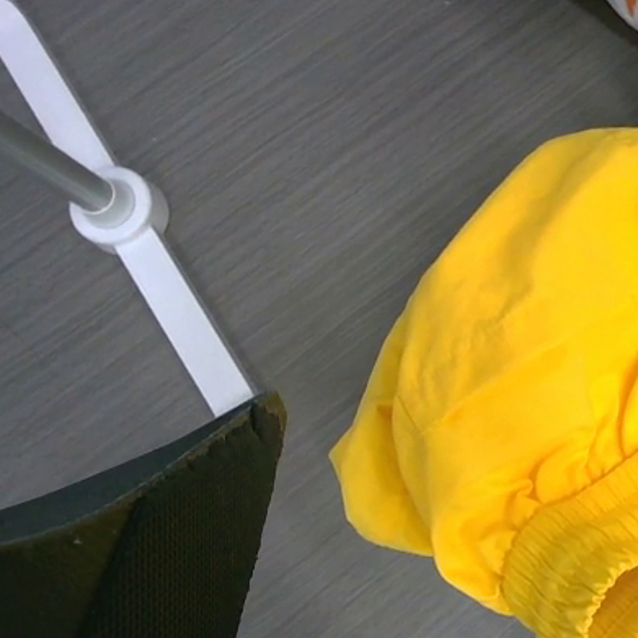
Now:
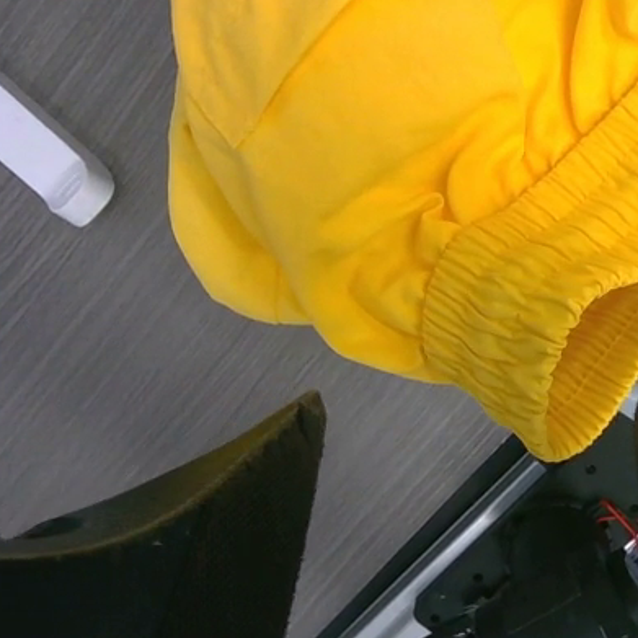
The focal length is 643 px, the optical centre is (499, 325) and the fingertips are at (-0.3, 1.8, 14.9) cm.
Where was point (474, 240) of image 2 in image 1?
[549, 516]
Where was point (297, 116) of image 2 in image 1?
[465, 425]
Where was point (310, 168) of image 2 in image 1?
[462, 454]
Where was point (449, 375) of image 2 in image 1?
[517, 608]
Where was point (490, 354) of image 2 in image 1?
[552, 596]
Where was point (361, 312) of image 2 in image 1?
[464, 549]
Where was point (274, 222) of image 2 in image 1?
[429, 482]
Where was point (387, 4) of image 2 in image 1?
[532, 375]
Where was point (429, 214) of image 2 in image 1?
[522, 493]
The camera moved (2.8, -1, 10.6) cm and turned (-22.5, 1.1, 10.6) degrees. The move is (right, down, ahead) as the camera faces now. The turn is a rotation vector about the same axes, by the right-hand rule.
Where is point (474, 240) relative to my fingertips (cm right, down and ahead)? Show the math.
In image 1: (549, 516)
Lens distortion: small
Corrected for the turn = (549, 516) rotated by (22.5, -1.1, -10.6) degrees = (545, 248)
Parallax in x = 545 - 474 = 71 px
Pixels from centre = 545 - 499 = 46 px
Depth = (focal length · move right - pixels from centre · move ahead) / parallax = (643 · 2.8 - 46 · 10.6) / 71 = (1800.4 - 487.6) / 71 = 1312.8 / 71 = 18.5 cm
Right of the camera = (x - centre x) · depth / focal length = (474 - 499) · 18.5 / 643 = -0.7 cm
Down from the camera = (y - centre y) · depth / focal length = (240 - 325) · 18.5 / 643 = -2.4 cm
From the fingertips = (right, down, depth) - fingertips = (-0.7, -2.4, 18.5) - (-0.3, 1.8, 14.9) = (-0.4, -4.2, 3.6) cm
If I closed now, would that point be between the fingertips? no
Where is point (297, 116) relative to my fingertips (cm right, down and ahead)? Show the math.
In image 1: (465, 425)
Lens distortion: small
Corrected for the turn = (465, 425) rotated by (22.5, -1.1, -10.6) degrees = (447, 176)
Parallax in x = 447 - 297 = 150 px
Pixels from centre = 447 - 499 = -52 px
Depth = (focal length · move right - pixels from centre · move ahead) / parallax = (643 · 2.8 - (-52) · 10.6) / 150 = (1800.4 - (-551.2)) / 150 = 2351.6 / 150 = 15.7 cm
Right of the camera = (x - centre x) · depth / focal length = (297 - 499) · 15.7 / 643 = -4.9 cm
Down from the camera = (y - centre y) · depth / focal length = (116 - 325) · 15.7 / 643 = -5.1 cm
From the fingertips = (right, down, depth) - fingertips = (-4.9, -5.1, 15.7) - (-0.3, 1.8, 14.9) = (-4.6, -6.9, 0.8) cm
If I closed now, would that point be between the fingertips? no
